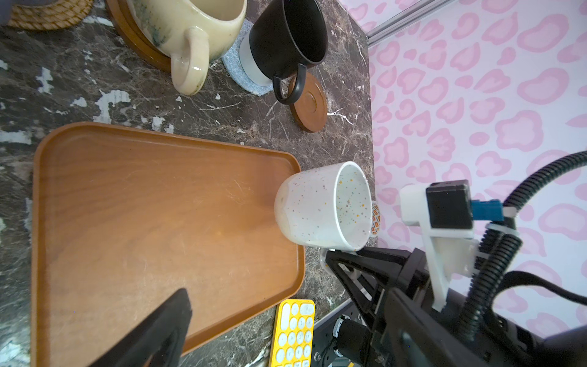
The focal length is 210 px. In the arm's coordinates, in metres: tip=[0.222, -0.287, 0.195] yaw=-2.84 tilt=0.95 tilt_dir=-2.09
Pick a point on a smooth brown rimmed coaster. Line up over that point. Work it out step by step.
Smooth brown rimmed coaster: at (133, 41)
Going straight down, the gripper lands at: (161, 250)
Error right in the picture: about -0.040 m
Error up in the picture: about 0.198 m
Picture right, in the arm's axes = (cos(yaw), sin(yaw)) = (cos(-2.84), sin(-2.84)) = (-0.955, -0.297)
Picture up, in the arm's axes = (-sin(yaw), cos(yaw)) = (0.297, -0.955)
Move = error right * picture right + error up * picture up = -0.040 * (-0.955, -0.297) + 0.198 * (0.297, -0.955) = (0.097, -0.177) m
New position = tip + move = (0.222, -0.287) + (0.097, -0.177) = (0.319, -0.464) m
Length of the move = sqrt(0.097^2 + (-0.177)^2) = 0.202 m
Lined up to begin with (within 0.02 m)? 0.202 >= 0.02, so no
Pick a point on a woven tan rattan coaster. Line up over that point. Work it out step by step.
Woven tan rattan coaster: at (47, 14)
Going straight down, the gripper lands at: (161, 250)
Error right in the picture: about -0.097 m
Error up in the picture: about 0.193 m
Picture right, in the arm's axes = (cos(yaw), sin(yaw)) = (cos(-2.84), sin(-2.84)) = (-0.955, -0.297)
Picture up, in the arm's axes = (-sin(yaw), cos(yaw)) = (0.297, -0.955)
Move = error right * picture right + error up * picture up = -0.097 * (-0.955, -0.297) + 0.193 * (0.297, -0.955) = (0.150, -0.156) m
New position = tip + move = (0.222, -0.287) + (0.150, -0.156) = (0.372, -0.443) m
Length of the move = sqrt(0.150^2 + (-0.156)^2) = 0.216 m
Lined up to begin with (within 0.02 m)? 0.216 >= 0.02, so no
